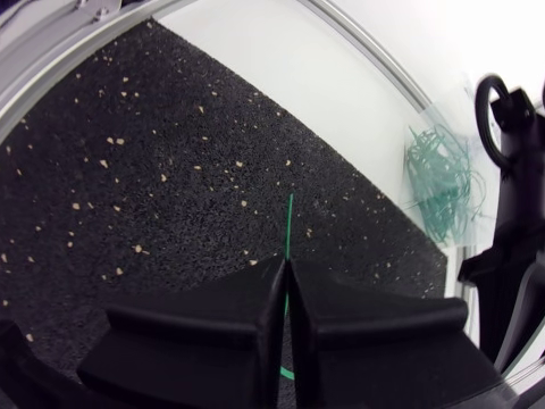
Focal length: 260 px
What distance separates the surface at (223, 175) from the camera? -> Looks like 215 mm.
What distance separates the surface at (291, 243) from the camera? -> Looks like 229 mm.
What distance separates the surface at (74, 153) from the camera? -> Looks like 152 mm.
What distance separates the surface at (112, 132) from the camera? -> Looks like 174 mm.
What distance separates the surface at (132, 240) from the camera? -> Looks like 163 mm.
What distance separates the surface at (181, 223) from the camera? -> Looks like 185 mm.
